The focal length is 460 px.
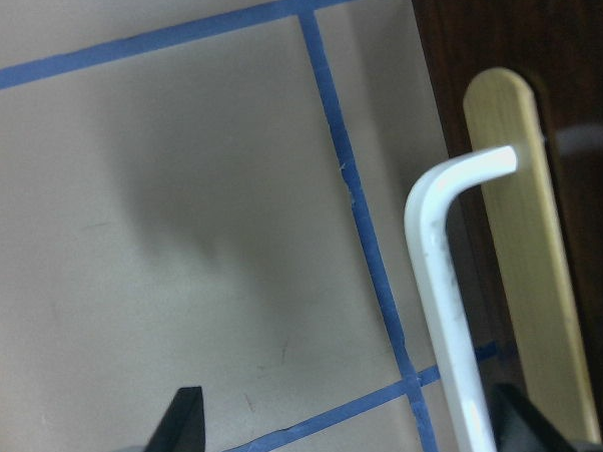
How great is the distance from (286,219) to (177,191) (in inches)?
2.54

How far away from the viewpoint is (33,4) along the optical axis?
241mm

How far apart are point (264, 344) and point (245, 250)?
5.9cm

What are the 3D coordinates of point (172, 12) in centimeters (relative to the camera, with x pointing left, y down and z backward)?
(7.0, -11.6, -25.4)

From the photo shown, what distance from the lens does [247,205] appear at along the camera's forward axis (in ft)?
0.89

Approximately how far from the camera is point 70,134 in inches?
9.85

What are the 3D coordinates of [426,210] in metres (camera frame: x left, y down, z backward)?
(-0.046, -0.006, -0.170)

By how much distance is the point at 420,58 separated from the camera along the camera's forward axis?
282 mm

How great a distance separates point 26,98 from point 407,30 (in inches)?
8.53

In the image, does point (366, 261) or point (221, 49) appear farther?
point (366, 261)

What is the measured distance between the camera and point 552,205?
17.2 centimetres

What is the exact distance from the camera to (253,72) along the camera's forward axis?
265mm

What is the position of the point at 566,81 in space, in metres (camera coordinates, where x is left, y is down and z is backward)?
(-0.091, -0.050, -0.158)

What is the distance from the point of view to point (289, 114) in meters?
0.27

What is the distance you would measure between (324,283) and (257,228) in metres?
0.05

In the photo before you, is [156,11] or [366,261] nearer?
[156,11]

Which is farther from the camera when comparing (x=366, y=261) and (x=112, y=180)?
(x=366, y=261)

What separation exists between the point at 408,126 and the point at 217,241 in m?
0.13

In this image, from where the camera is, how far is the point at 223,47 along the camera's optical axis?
10.26 inches

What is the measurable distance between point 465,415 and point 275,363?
0.417 ft

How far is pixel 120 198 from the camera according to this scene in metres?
0.26
